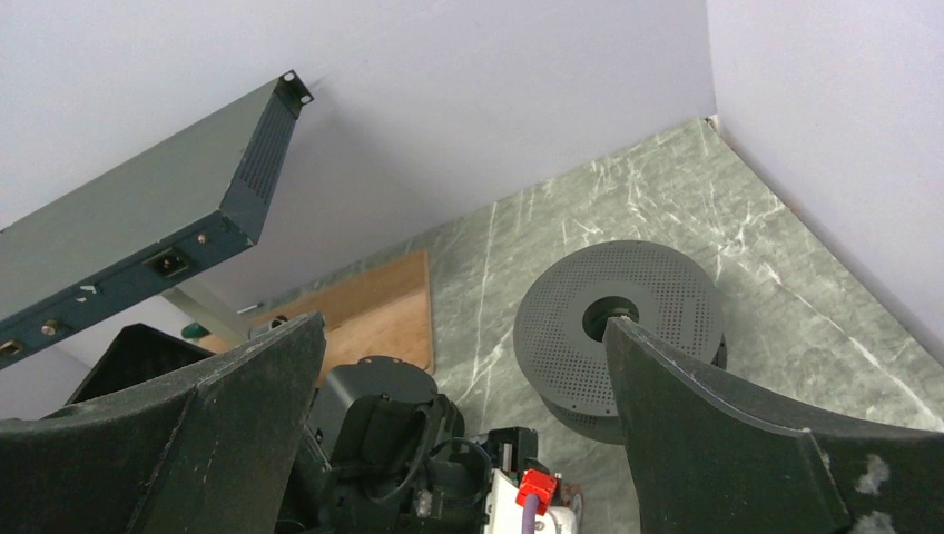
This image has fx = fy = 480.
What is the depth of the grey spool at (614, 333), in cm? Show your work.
True size: about 19.5 cm
Edge pixels: (537, 391), (700, 269)
Apparent size = sqrt((700 - 537)^2 + (391 - 269)^2) = 204 px
Depth = focal length * true size / apparent size = 480 * 19.5 / 204 = 45.9 cm
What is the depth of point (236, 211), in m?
0.388
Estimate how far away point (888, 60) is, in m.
0.343
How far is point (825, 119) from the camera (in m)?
0.442
